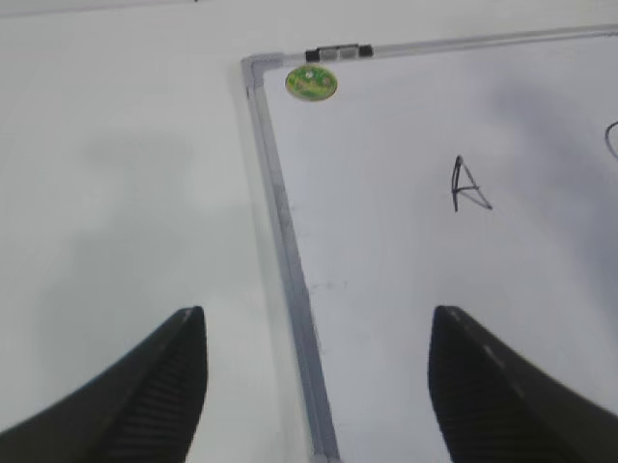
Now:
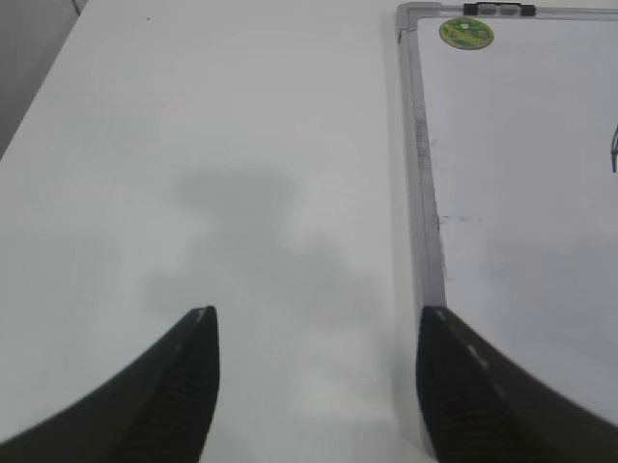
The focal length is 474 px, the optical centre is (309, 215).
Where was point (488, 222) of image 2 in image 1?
[352, 284]
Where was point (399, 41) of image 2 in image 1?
[248, 98]
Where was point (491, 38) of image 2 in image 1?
[335, 85]
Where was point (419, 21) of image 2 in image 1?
[264, 74]
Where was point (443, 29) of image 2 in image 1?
[289, 80]
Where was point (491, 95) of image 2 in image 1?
[341, 147]
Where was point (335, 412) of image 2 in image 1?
out of view
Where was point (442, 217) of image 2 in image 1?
[311, 287]
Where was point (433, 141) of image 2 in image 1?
[293, 206]
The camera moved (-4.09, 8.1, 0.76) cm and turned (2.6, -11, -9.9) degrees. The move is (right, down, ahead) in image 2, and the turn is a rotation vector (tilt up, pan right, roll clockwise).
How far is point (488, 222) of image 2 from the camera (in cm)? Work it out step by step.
Match in image 1: (352, 284)
Lens distortion: small
Corrected for the turn = (352, 284) rotated by (-2.6, 11, 9.9) degrees = (432, 324)
Disparity in y = 324 - 222 = 102 px
Pixels from centre = 324 - 215 = 109 px
Depth = (focal length * move down - pixels from centre * move ahead) / disparity = (474 * 8.1 - 109 * 0.76) / 102 = (3839.4 - 82.84) / 102 = 3756.56 / 102 = 36.8 cm
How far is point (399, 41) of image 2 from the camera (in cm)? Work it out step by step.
Match in image 1: (248, 98)
Lens distortion: small
Corrected for the turn = (248, 98) rotated by (-2.6, 11, 9.9) degrees = (358, 120)
Disparity in y = 120 - 41 = 79 px
Pixels from centre = 120 - 215 = -95 px
Depth = (focal length * move down - pixels from centre * move ahead) / disparity = (474 * 8.1 - (-95) * 0.76) / 79 = (3839.4 - (-72.2)) / 79 = 3911.6 / 79 = 49.5 cm
